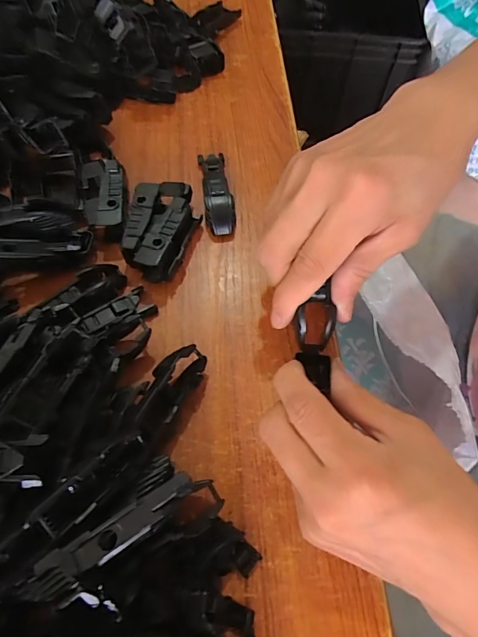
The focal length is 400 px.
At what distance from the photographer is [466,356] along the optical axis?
37.5 centimetres

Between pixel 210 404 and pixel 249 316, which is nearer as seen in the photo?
pixel 210 404

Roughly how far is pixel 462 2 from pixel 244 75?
0.807 m

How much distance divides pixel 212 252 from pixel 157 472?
0.464 feet

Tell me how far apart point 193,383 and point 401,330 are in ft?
0.643

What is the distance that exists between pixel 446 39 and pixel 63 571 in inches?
43.57

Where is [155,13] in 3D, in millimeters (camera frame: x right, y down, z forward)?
(-75, -274, 350)

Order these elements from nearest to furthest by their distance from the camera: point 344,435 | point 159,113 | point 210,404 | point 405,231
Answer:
point 344,435 → point 405,231 → point 210,404 → point 159,113

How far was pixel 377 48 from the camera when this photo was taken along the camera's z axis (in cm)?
87.9

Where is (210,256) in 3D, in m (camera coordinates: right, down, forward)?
(-0.019, -0.042, 0.265)

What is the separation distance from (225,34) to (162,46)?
7.8 centimetres

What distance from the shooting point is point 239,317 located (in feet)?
0.807

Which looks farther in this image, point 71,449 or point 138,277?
point 138,277

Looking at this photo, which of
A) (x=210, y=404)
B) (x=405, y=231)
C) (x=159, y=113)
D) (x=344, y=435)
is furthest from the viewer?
(x=159, y=113)

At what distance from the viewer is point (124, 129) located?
12.17 inches

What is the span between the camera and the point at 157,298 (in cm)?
24.9

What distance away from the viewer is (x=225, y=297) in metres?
0.252

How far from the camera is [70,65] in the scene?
11.42 inches

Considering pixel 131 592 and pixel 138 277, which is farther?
pixel 138 277

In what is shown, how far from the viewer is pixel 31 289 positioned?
248 mm

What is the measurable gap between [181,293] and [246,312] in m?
0.043

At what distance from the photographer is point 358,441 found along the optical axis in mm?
161

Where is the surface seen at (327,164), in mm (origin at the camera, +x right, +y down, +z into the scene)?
(38, -66, 170)
